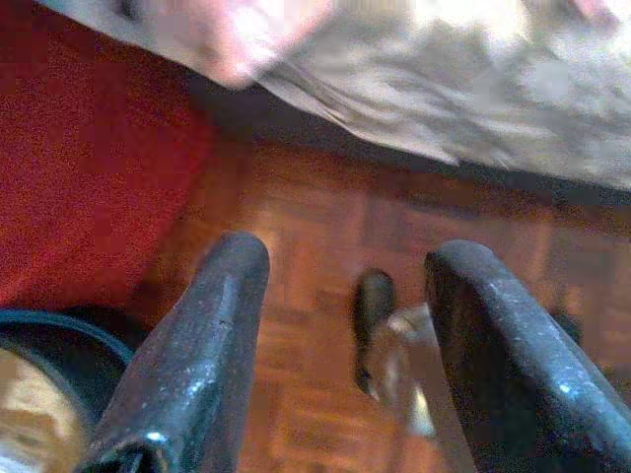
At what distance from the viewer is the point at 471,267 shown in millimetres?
82

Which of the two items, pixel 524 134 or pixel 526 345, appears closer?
pixel 526 345

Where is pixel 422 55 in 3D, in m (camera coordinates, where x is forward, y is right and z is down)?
(0.299, 0.081, -0.137)

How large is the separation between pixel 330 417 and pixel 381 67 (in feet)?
1.86

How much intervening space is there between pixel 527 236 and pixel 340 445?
0.48 m

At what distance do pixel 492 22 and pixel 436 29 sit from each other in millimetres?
37

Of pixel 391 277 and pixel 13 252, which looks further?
pixel 391 277

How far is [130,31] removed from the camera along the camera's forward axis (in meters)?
0.29

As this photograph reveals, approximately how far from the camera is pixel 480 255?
0.09m

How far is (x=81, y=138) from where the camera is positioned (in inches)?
16.12

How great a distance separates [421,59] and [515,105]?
10.3cm

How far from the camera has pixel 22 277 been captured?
1.363 feet

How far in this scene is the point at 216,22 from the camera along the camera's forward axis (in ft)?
0.89

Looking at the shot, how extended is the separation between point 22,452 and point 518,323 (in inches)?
24.49

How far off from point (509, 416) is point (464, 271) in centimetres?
2.9

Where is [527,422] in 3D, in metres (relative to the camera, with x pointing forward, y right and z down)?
(0.059, 0.032, 0.028)

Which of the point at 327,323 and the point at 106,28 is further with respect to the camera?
the point at 327,323

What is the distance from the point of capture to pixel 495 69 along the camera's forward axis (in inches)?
12.01

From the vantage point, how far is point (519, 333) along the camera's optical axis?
0.06 m

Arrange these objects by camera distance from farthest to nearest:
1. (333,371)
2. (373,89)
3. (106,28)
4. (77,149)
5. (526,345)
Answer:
(333,371)
(77,149)
(373,89)
(106,28)
(526,345)

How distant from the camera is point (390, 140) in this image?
44.8cm

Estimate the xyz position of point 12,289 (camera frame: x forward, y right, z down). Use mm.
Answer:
(412, -317, 56)

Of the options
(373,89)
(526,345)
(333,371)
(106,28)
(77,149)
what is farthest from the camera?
(333,371)
